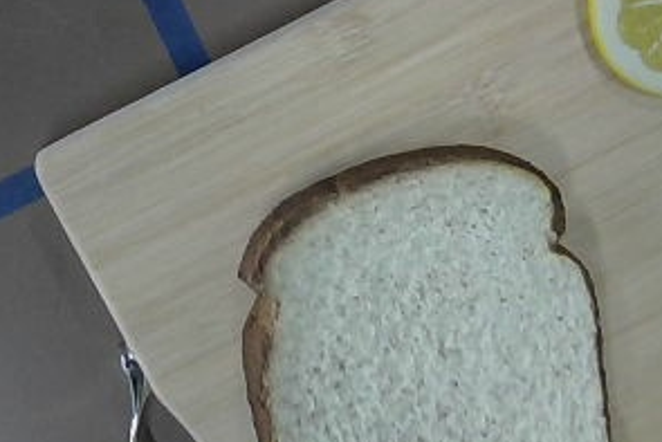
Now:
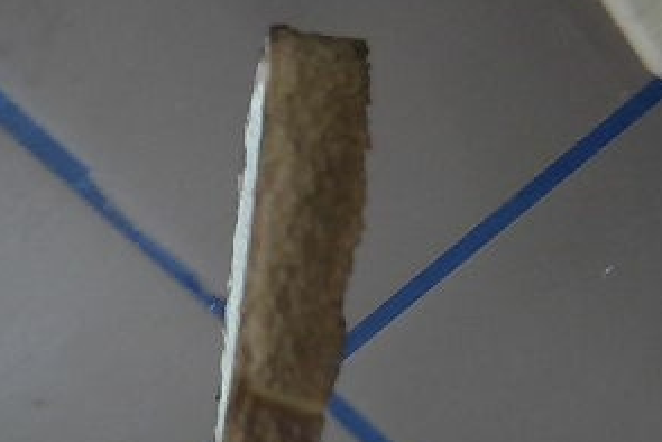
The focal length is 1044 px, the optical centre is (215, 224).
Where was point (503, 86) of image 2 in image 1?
out of view
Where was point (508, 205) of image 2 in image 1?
out of view
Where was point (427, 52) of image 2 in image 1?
out of view
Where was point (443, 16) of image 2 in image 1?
out of view
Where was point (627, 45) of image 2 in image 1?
out of view
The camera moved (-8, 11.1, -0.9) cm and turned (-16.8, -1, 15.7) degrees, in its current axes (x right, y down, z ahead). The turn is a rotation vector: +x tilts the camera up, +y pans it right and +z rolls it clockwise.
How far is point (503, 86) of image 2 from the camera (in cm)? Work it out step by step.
Match in image 1: out of view, so can't triangulate
Depth by eye ≈ 39.7 cm
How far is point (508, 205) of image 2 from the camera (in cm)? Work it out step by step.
Match in image 1: out of view, so can't triangulate
Depth by eye ≈ 42.3 cm
